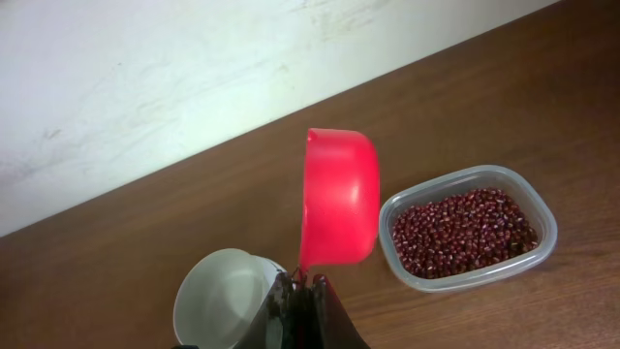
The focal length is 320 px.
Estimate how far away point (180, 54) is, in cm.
52.2
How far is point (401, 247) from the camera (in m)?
0.361
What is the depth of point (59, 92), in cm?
53.6
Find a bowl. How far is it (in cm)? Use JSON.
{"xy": [479, 177], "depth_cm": 35.3}
